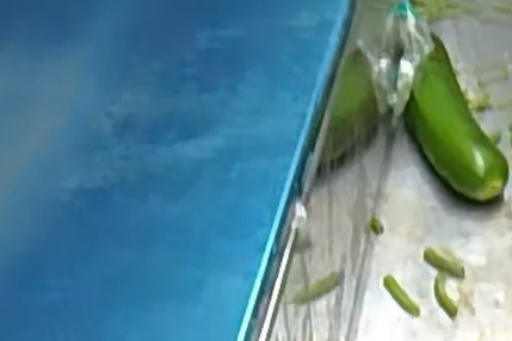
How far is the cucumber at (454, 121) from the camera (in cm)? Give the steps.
Edge pixels: (420, 62), (496, 200)
Physical size ≈ 8.8 cm
Size in the image = √((496 − 420)² + (200 − 62)²) = 158 px
Focal length ≈ 930 px
Depth = focal length × physical size / size in the image = 930 × 8.8 / 158 = 51.8 cm
